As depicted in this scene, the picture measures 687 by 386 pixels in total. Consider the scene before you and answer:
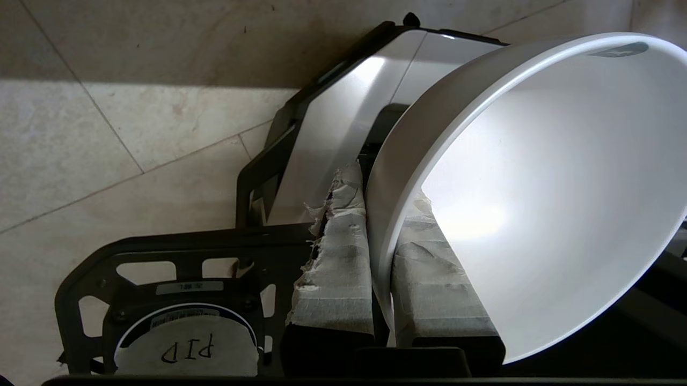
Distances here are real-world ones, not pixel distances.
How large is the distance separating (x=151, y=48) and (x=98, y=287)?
0.459m

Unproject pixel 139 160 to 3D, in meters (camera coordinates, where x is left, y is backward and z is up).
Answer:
(0.363, -0.617, 0.068)

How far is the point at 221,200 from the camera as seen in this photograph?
2.277 feet

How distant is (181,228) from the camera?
0.699 meters

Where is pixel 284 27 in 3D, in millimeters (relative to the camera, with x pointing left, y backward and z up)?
(101, -588, 289)

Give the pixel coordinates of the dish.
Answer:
[536,188]

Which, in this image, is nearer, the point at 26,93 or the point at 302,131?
the point at 302,131

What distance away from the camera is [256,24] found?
0.575m

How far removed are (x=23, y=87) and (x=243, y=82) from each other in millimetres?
321

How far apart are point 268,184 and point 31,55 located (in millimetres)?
396

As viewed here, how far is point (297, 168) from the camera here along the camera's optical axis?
0.461 metres

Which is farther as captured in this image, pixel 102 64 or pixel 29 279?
pixel 29 279

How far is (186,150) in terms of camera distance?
2.074 feet

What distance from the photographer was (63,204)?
24.10 inches

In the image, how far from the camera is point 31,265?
64.5cm

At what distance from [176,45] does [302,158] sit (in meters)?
0.304

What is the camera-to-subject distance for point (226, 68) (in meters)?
0.591

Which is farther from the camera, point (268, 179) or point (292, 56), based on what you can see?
point (292, 56)
